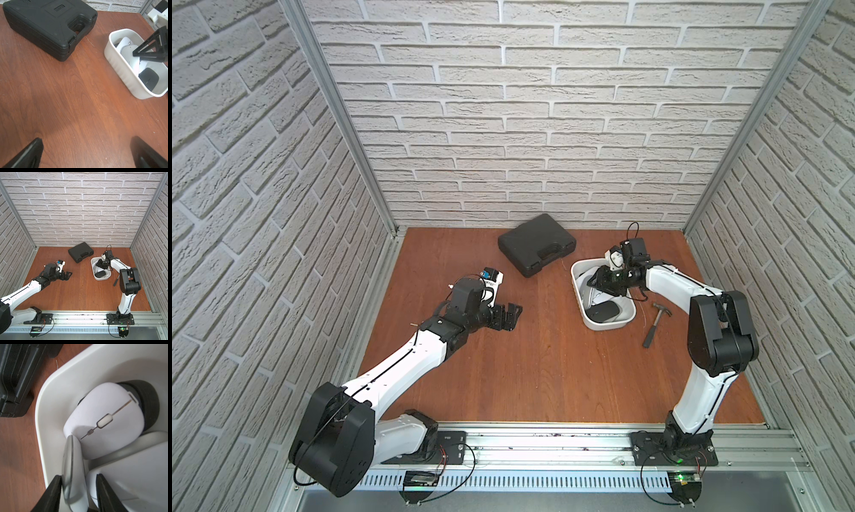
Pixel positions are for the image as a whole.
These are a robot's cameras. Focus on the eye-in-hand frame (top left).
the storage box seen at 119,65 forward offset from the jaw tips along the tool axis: 0.24 m.
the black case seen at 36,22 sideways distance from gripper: Left: 0.13 m.
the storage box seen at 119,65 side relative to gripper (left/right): Right.
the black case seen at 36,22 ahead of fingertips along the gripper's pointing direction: 0.22 m.
